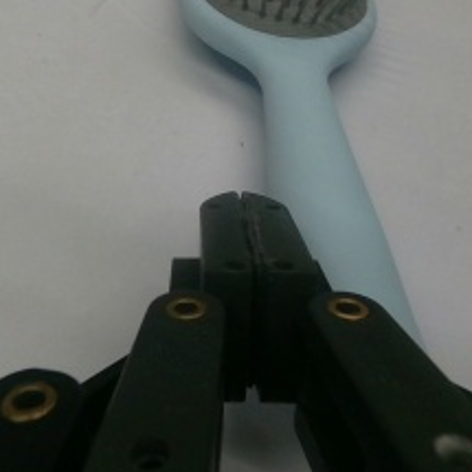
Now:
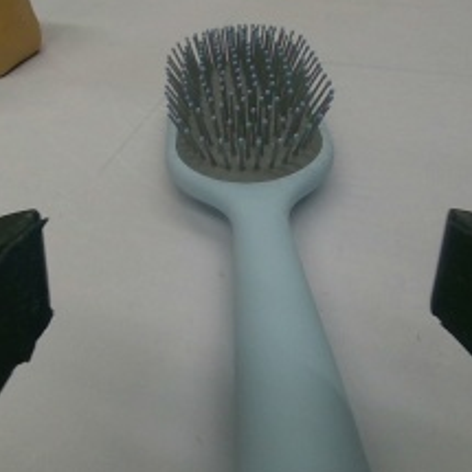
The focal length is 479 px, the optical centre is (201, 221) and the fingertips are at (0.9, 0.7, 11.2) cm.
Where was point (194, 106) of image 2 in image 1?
out of view
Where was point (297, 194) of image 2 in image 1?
[338, 58]
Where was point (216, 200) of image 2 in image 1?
[242, 53]
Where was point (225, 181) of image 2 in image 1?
[256, 30]
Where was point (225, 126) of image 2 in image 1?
out of view
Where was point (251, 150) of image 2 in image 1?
out of view
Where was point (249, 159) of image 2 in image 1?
[288, 8]
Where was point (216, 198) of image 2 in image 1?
[243, 50]
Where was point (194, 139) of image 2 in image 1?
out of view
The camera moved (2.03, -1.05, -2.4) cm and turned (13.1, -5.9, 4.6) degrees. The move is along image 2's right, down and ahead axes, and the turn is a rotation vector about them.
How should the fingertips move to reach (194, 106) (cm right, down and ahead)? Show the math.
In image 1: out of view, so can't triangulate
Depth by eye ≈ 19.7 cm
Right of the camera = (x - centre x) * depth / focal length = (194 - 201) * 19.7 / 479 = -0.3 cm
Down from the camera = (y - centre y) * depth / focal length = (106 - 221) * 19.7 / 479 = -4.7 cm
From the fingertips = (right, down, depth) - fingertips = (-0.3, -4.7, 19.7) - (0.9, 0.7, 11.2) = (-1.2, -5.4, 8.5) cm
Between the fingers? no
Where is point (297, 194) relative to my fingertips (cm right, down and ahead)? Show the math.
In image 1: (338, 58)
Lens distortion: small
Without the rotation = (338, 58) rotated by (-13.1, 5.9, -4.6) degrees = (375, 158)
Shift in x = 375 - 297 = 78 px
Pixels from centre = 375 - 201 = 174 px
Depth = (focal length * move right - pixels from centre * move ahead) / shift = (479 * 2.03 - 174 * (-2.4)) / 78 = (972.37 - (-417.6)) / 78 = 1389.97 / 78 = 17.8 cm
Right of the camera = (x - centre x) * depth / focal length = (297 - 201) * 17.8 / 479 = 3.6 cm
Down from the camera = (y - centre y) * depth / focal length = (194 - 221) * 17.8 / 479 = -1.0 cm
From the fingertips = (right, down, depth) - fingertips = (3.6, -1.0, 17.8) - (0.9, 0.7, 11.2) = (2.7, -1.7, 6.6) cm
Between the fingers? no
